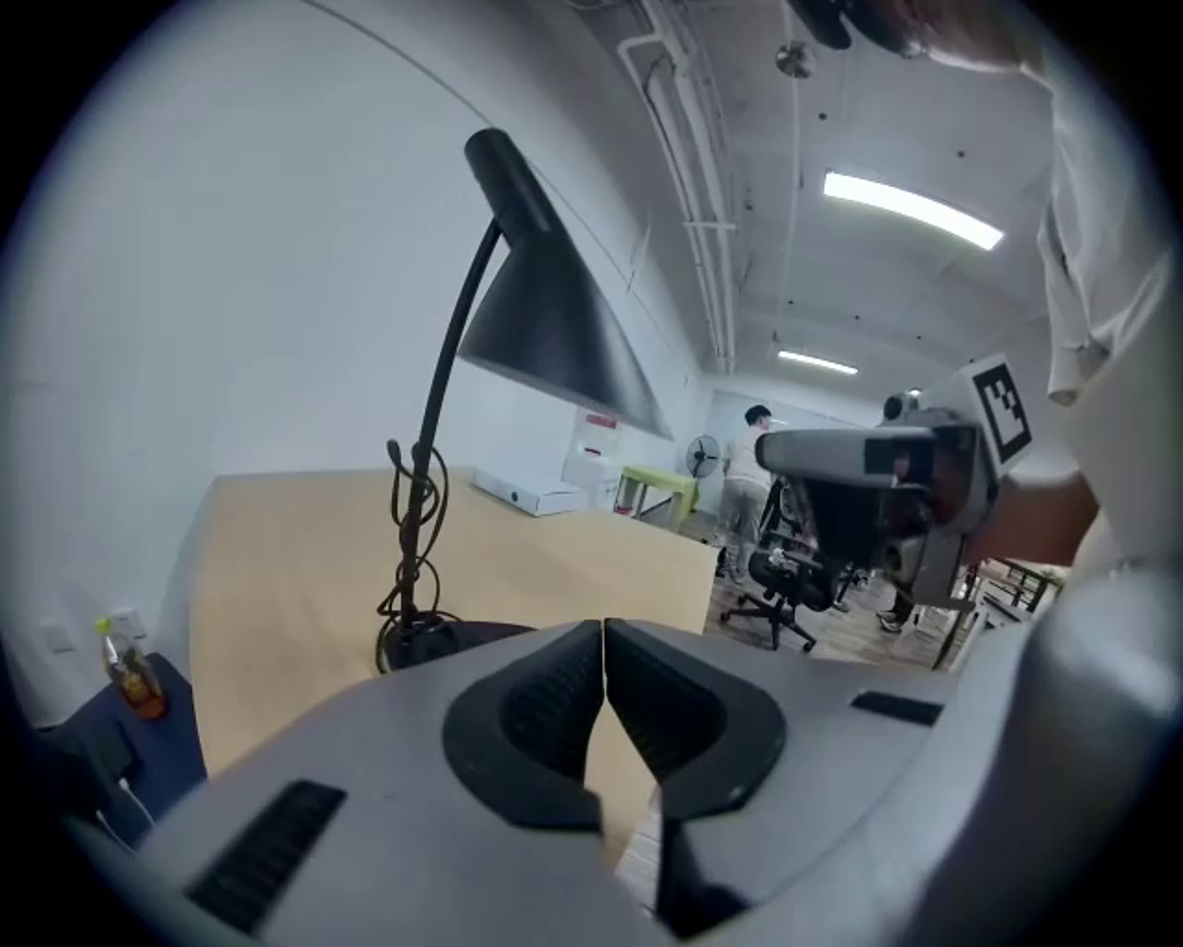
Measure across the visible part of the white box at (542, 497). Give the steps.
Physical size ≈ 35.7 cm
Edges: (475, 485), (584, 505)
Apparent size = √((584 − 475)² + (505 − 485)²) = 111 px
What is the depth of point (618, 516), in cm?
93.1
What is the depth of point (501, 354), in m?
0.124
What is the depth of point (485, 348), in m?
0.127
